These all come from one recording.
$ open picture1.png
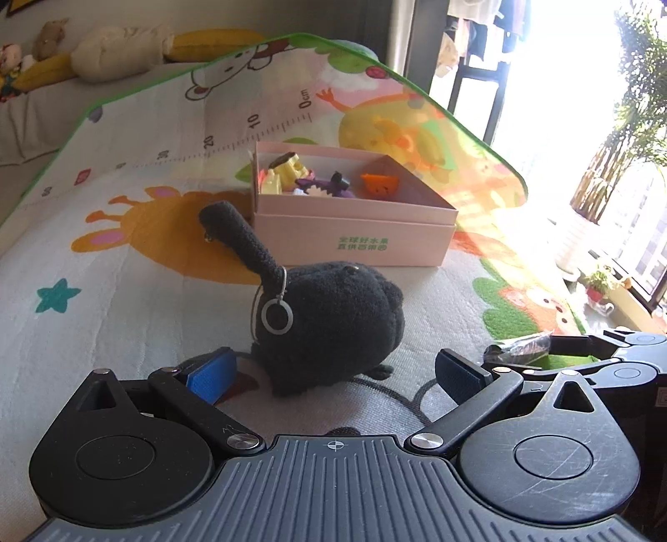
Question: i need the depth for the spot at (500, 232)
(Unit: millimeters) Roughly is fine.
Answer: 431

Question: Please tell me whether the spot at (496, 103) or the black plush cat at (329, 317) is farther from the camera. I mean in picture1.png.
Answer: spot at (496, 103)

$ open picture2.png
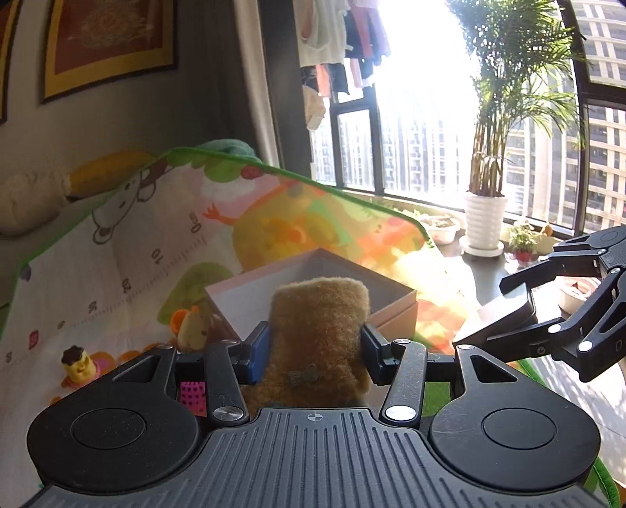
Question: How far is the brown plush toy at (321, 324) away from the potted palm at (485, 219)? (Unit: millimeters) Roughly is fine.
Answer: 1831

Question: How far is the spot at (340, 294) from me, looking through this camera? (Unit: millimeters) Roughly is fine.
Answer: 147

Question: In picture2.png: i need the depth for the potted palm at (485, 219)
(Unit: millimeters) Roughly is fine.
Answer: 1591

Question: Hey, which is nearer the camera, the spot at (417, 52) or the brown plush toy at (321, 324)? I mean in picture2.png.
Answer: brown plush toy at (321, 324)

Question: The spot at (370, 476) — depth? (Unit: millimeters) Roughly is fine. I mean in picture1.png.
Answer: 51

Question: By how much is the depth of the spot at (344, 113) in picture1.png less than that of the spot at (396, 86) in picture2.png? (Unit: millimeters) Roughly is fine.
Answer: 1793

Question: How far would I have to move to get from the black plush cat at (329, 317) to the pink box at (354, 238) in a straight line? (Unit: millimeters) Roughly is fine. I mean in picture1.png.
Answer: 136

